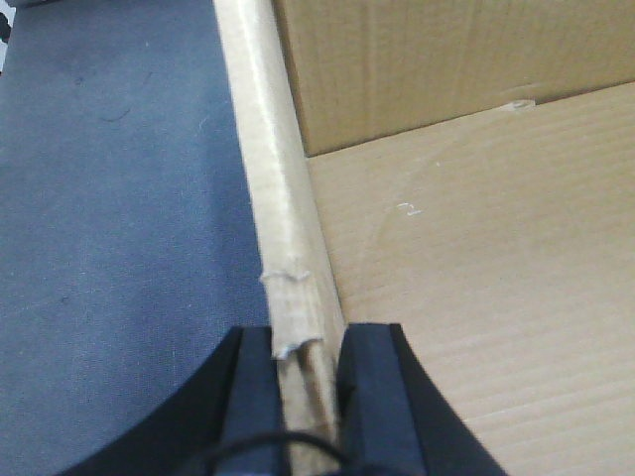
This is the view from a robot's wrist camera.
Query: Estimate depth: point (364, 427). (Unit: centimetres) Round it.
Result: 7 centimetres
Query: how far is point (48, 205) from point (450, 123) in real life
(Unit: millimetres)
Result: 391 millimetres
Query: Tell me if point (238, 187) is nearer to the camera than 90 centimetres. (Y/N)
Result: Y
